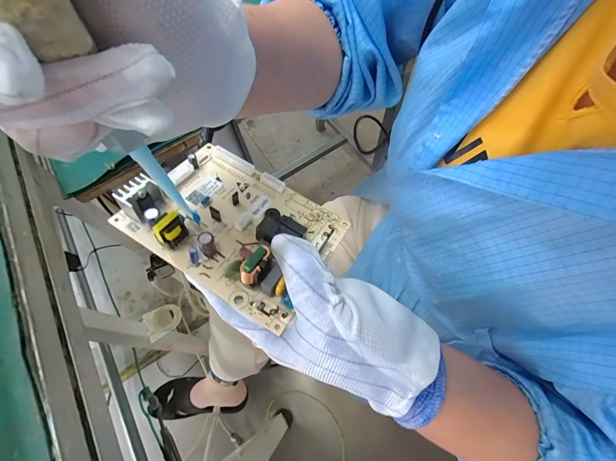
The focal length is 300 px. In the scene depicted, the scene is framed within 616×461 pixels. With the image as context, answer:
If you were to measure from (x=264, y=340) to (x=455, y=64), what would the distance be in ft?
0.700

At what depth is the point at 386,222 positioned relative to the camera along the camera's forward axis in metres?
0.389

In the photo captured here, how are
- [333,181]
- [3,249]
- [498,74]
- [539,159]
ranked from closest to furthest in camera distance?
[539,159] → [498,74] → [3,249] → [333,181]

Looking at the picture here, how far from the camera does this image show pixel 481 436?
7.10 inches

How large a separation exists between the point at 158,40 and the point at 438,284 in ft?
0.736

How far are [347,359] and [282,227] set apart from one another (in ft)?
0.299

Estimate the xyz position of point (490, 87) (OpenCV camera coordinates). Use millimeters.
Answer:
(113, -89, 184)

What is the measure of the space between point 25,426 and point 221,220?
204 millimetres

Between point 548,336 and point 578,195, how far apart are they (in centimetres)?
9.1

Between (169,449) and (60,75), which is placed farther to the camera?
(169,449)

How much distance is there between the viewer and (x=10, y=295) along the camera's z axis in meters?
0.245

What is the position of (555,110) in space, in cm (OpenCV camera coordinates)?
(13.9, -6.7, 16.6)

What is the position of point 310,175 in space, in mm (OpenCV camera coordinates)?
(12, -228, 1217)

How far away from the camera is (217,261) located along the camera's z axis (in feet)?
0.644

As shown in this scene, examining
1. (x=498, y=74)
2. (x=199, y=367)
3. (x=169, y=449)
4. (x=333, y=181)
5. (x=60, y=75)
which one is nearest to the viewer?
(x=60, y=75)

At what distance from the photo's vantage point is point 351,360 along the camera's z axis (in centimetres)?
15.4

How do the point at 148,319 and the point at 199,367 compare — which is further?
the point at 199,367

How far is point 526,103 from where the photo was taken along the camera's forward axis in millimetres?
171

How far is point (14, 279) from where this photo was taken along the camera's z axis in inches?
10.03

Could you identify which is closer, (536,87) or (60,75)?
(60,75)

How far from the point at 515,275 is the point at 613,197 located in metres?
0.065

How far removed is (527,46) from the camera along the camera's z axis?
0.163m

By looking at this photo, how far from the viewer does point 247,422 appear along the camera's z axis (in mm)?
883
